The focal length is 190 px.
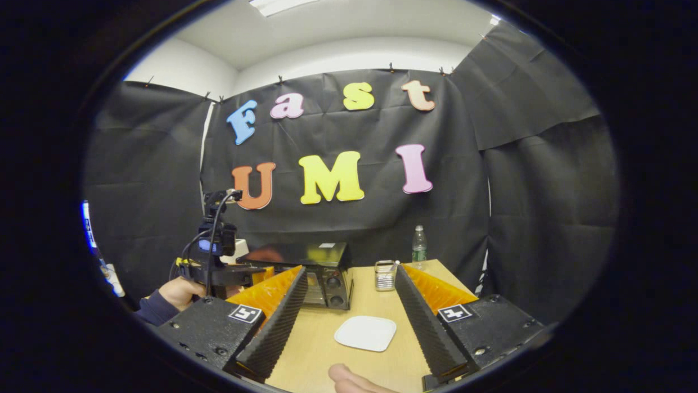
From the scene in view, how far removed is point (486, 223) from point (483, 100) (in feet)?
2.789

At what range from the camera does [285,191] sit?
0.984 metres

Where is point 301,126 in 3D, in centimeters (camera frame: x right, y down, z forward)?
(-30.2, -50.3, 103.8)

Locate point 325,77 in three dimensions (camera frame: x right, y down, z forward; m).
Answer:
(-0.176, -0.992, 1.058)

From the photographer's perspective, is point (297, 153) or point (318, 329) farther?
point (297, 153)

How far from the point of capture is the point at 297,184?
39.03 inches

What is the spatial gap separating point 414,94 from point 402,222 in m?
0.959

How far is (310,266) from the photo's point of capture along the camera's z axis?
42.7cm

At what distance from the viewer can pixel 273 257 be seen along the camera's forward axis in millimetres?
485

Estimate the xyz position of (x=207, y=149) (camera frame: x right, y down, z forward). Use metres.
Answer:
(-1.046, -0.400, 0.996)

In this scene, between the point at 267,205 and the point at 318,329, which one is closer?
the point at 318,329

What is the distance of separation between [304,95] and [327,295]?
1.297 meters

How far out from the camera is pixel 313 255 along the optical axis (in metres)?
0.506

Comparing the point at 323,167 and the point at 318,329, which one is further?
the point at 323,167

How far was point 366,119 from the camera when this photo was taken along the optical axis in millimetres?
1015

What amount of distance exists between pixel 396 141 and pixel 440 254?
76.4 centimetres

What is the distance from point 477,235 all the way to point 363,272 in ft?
2.304

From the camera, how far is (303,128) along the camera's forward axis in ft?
3.403

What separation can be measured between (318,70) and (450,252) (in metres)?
1.738

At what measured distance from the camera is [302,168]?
1.012 metres

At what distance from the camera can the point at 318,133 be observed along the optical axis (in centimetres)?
103.4
